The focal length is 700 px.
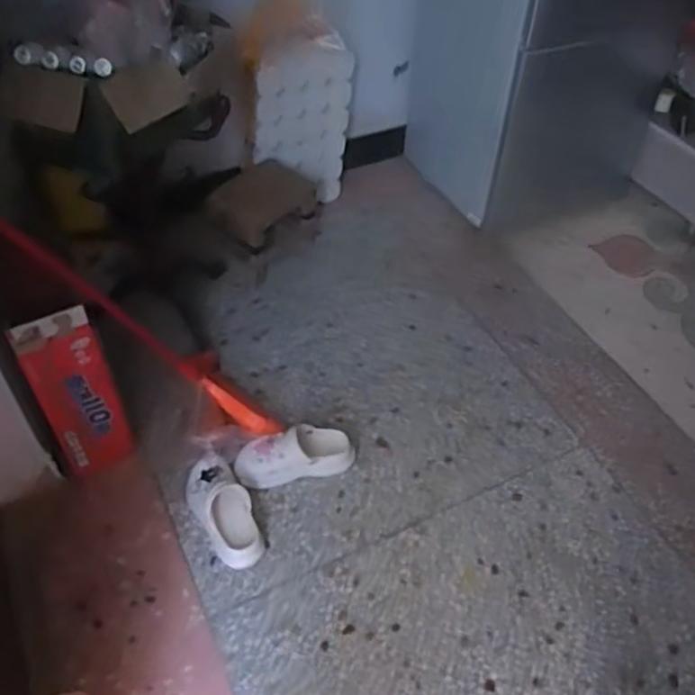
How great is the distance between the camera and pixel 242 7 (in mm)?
1939

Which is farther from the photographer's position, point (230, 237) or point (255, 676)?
point (230, 237)

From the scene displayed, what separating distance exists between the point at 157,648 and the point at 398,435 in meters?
0.700

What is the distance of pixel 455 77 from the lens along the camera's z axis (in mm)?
2176

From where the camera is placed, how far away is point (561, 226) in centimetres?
217.5

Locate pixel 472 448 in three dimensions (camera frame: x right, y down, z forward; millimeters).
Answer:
(298, 242, 1663)

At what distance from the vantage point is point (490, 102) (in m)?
2.187

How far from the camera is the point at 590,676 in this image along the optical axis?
133.4 cm

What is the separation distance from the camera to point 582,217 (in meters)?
2.210

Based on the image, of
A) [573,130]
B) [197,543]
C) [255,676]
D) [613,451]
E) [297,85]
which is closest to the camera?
[255,676]

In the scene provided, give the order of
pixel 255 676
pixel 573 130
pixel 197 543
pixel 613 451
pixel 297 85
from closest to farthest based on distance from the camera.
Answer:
pixel 255 676
pixel 197 543
pixel 613 451
pixel 297 85
pixel 573 130

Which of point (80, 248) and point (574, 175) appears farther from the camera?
point (574, 175)

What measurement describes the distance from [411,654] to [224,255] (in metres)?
1.103

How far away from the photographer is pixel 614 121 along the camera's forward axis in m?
2.143

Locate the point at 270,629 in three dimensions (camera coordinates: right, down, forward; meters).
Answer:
(-0.152, 0.559, 1.377)

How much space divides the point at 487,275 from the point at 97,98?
121.3cm

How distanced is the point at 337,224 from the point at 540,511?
109.5 cm

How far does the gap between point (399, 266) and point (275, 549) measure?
3.114 feet

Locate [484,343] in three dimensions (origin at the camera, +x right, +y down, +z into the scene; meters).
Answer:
(0.370, -0.011, 1.876)

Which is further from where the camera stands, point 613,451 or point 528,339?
point 528,339

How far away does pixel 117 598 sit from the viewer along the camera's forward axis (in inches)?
55.37

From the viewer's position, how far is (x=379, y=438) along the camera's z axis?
167.6 centimetres

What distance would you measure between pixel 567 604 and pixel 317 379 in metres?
0.790
